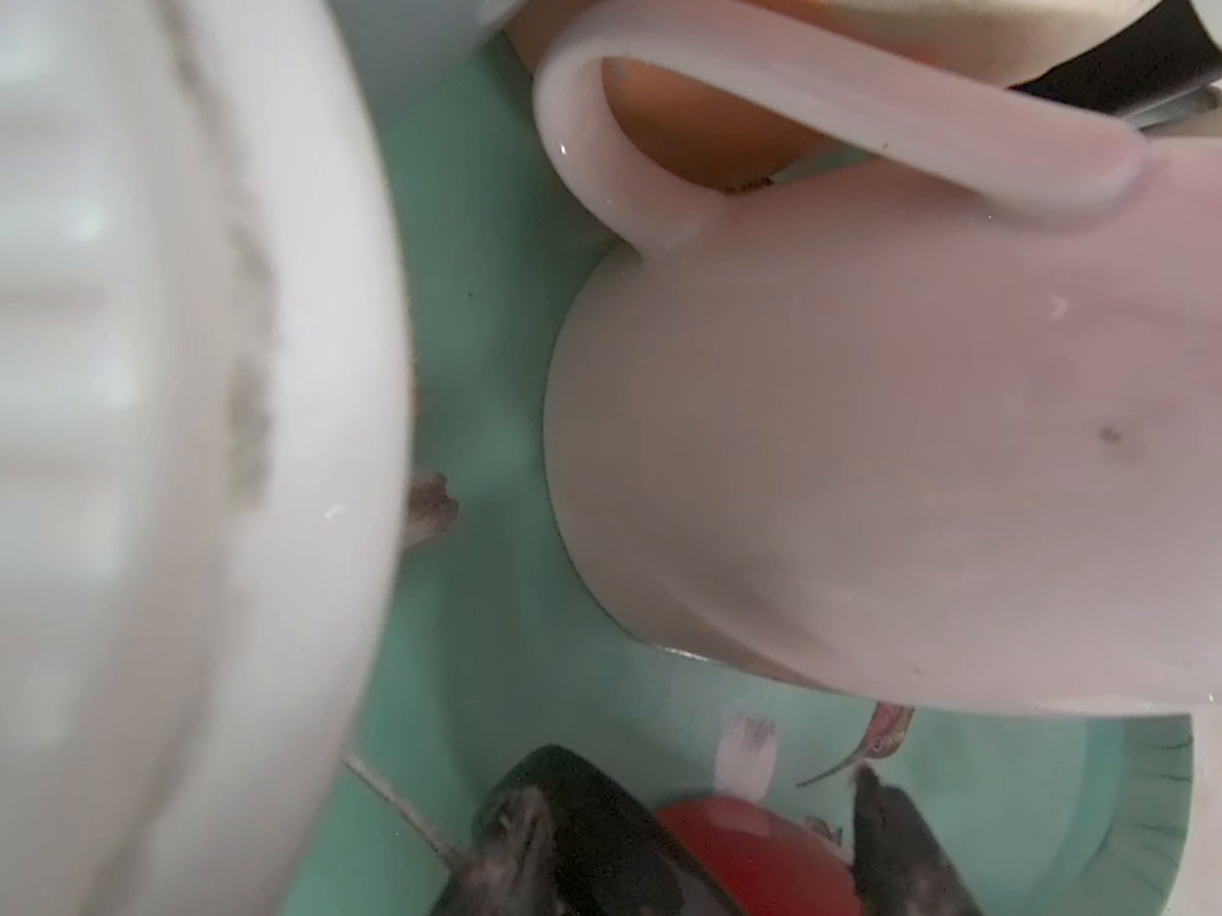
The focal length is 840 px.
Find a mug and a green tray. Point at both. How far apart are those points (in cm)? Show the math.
Mug: at (977, 402), depth ≈ 9.7 cm
Green tray: at (510, 669), depth ≈ 14.1 cm
Difference across the image ≈ 7.6 cm
Depth difference = 14.1 - 9.7 = 4.4 cm
Total distance = √(difference across the image² + depth difference²) = √(7.6² + 4.4²) = 8.8 cm
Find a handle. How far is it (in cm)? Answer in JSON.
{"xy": [1036, 157], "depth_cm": 9.5}
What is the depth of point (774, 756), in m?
0.178
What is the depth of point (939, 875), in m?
0.079
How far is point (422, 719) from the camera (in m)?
0.131
